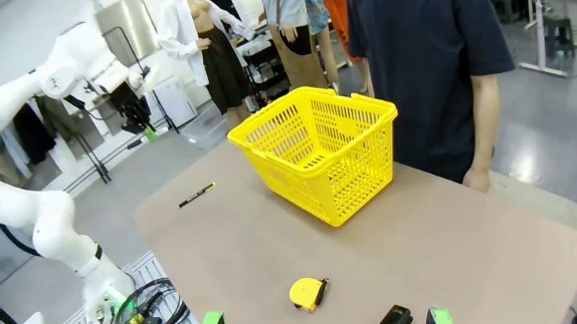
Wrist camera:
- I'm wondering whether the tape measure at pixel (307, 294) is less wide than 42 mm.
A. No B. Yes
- A
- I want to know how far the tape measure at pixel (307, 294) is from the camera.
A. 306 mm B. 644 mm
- B
